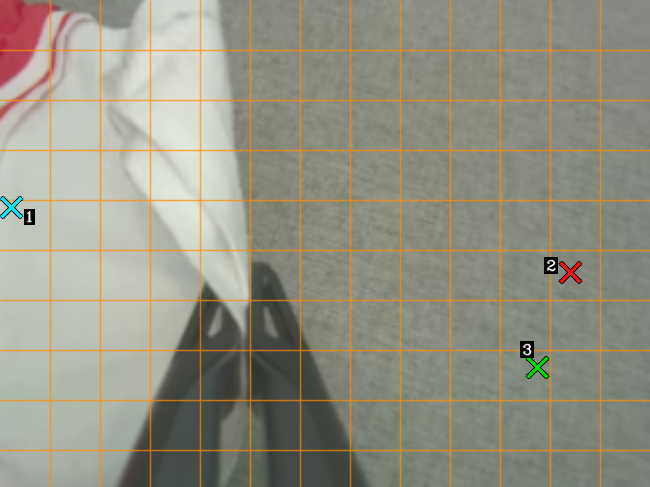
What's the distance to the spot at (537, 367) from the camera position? 5.9 in
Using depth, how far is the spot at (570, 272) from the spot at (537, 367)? 1.3 in
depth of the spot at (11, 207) 5.0 in
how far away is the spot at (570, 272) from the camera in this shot 6.5 in
